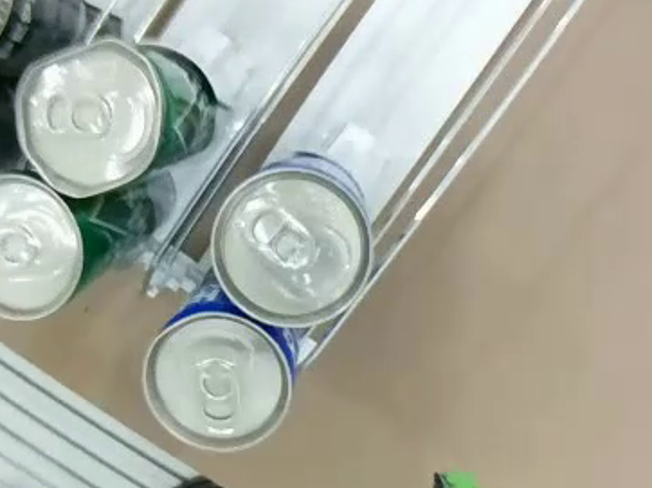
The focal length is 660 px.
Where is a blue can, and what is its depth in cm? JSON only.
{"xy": [218, 375], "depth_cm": 22.0}
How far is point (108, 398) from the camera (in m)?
0.386
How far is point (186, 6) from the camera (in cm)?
30.2
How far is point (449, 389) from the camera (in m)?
0.368
